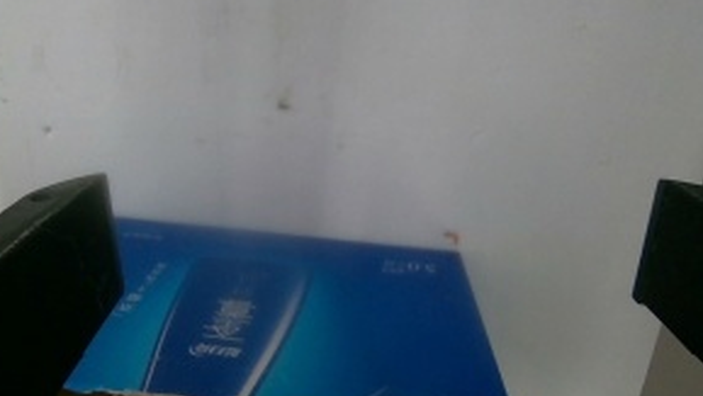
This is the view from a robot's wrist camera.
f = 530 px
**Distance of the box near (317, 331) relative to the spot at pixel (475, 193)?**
About 14.2 cm.

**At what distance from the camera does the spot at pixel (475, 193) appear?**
About 33.3 cm.

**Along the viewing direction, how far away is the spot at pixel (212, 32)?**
About 30.2 cm.

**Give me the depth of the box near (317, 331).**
About 24.8 cm.

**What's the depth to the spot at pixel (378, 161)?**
About 32.7 cm.

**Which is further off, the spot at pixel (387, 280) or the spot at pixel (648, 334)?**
The spot at pixel (648, 334).

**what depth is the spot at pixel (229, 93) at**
About 31.5 cm.

